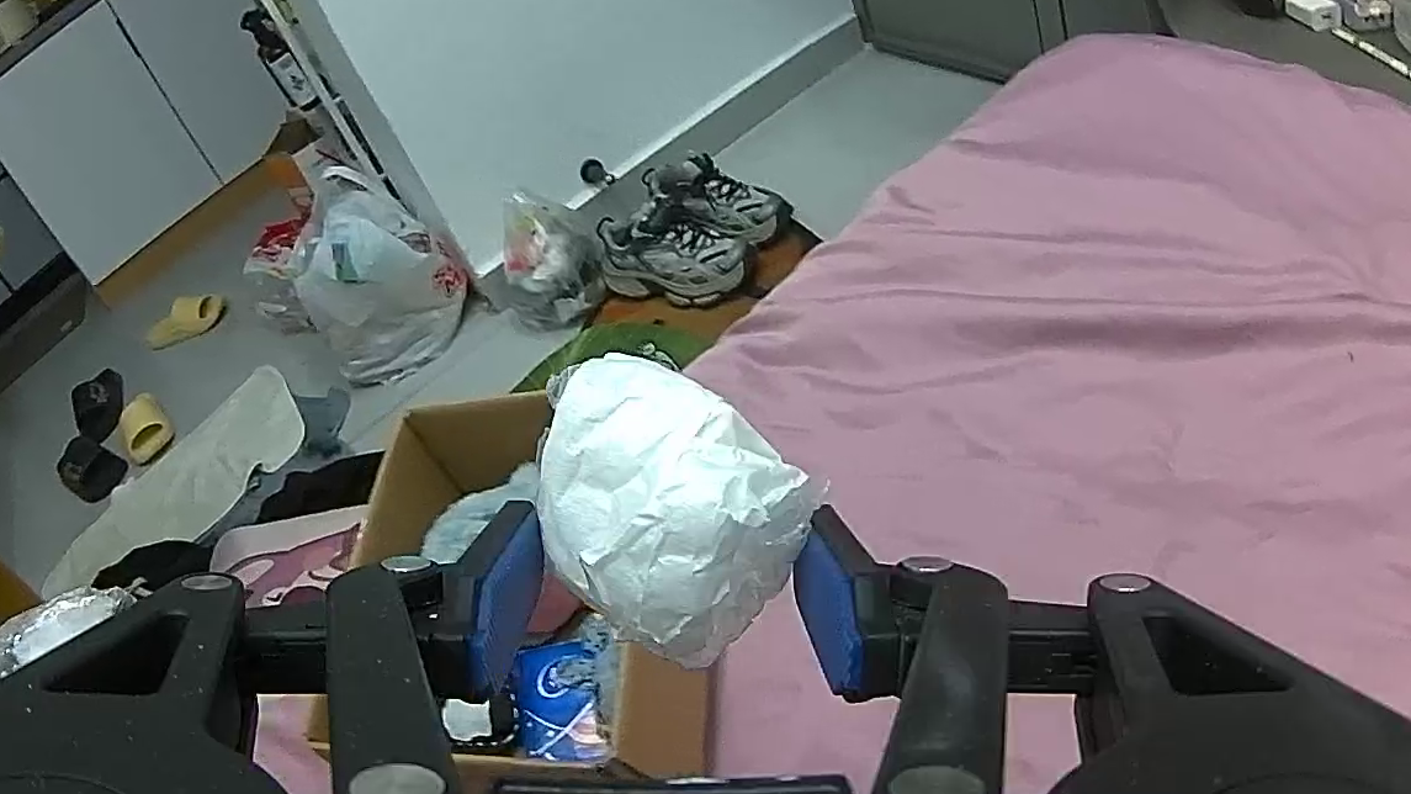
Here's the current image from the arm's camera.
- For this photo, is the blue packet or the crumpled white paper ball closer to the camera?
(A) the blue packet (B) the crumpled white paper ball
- B
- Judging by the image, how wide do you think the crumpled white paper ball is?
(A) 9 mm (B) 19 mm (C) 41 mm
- C
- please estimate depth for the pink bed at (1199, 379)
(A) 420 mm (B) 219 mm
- A
